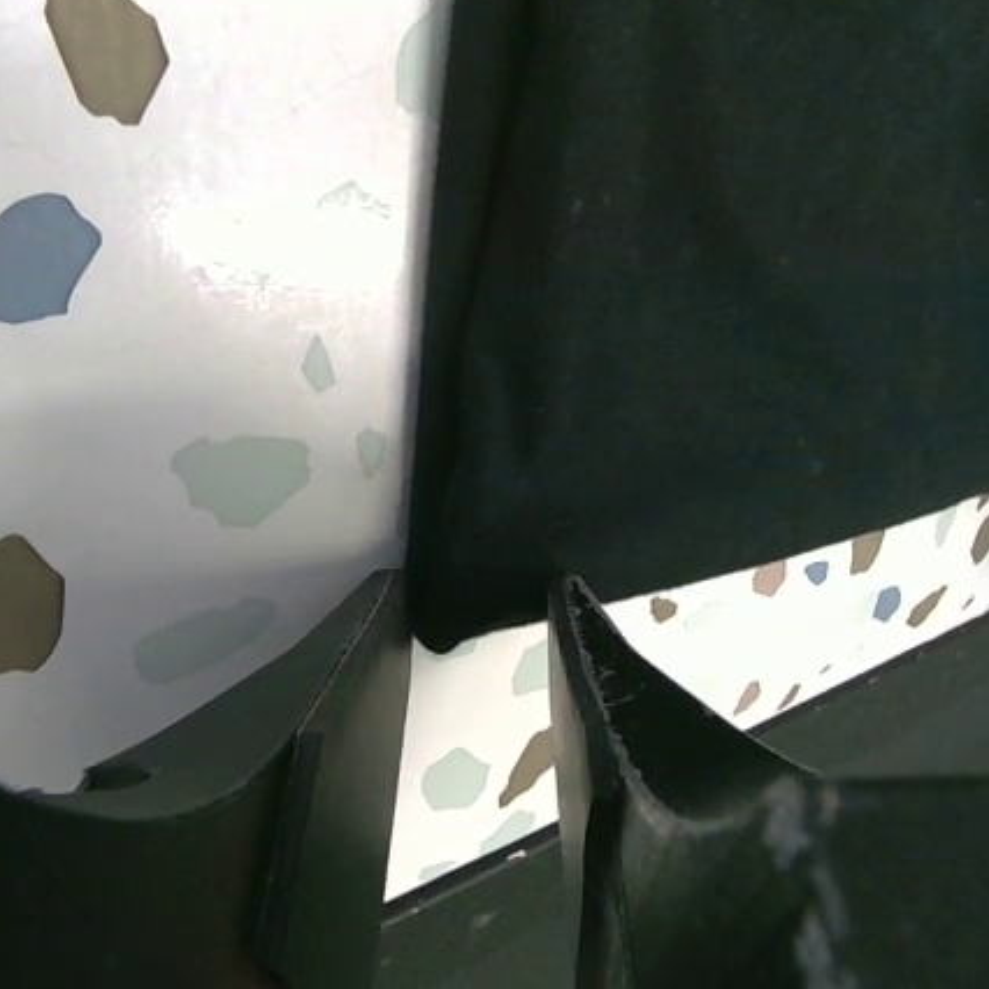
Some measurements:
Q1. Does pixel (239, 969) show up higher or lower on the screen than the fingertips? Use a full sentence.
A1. In the shot, pixel (239, 969) appears lower than the fingertips.

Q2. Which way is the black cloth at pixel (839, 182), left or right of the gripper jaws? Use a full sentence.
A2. In this image, the black cloth at pixel (839, 182) sits on the gripper's right.

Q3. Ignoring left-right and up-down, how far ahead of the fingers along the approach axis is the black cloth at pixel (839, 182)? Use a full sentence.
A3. The forward distance from the fingertips along the tool axis to the black cloth at pixel (839, 182) is 7.0 centimetres.

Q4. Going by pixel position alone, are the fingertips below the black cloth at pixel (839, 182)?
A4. Yes.

